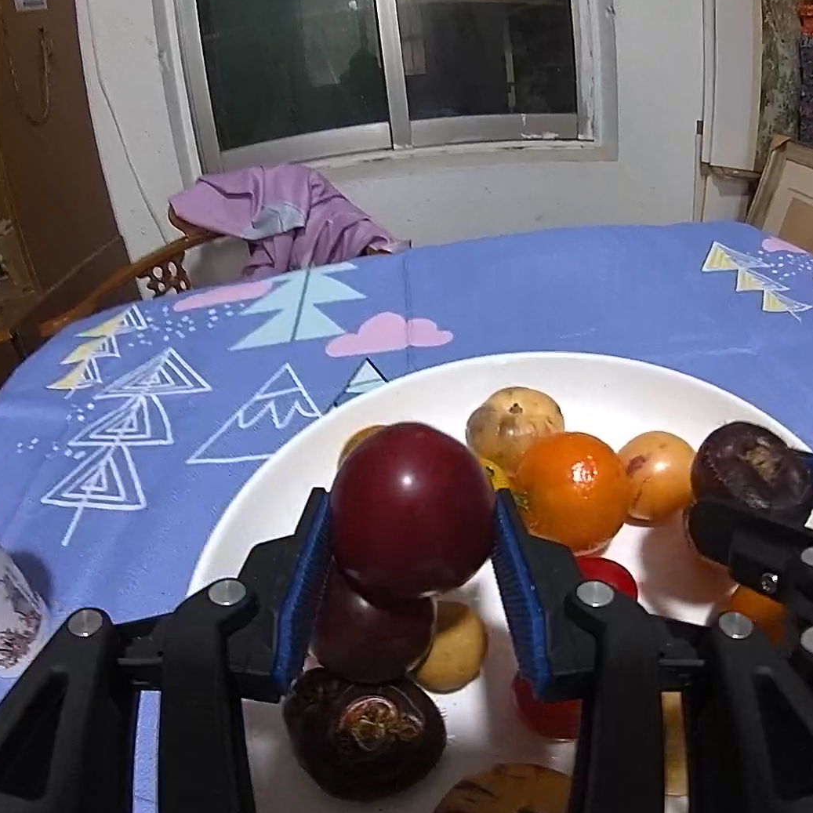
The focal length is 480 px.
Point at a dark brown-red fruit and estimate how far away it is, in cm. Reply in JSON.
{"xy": [410, 499], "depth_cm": 9.6}
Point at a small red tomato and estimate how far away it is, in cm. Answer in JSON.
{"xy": [545, 718], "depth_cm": 10.5}
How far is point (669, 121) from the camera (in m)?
1.07
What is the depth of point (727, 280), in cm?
36.7
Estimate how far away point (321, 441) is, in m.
0.21
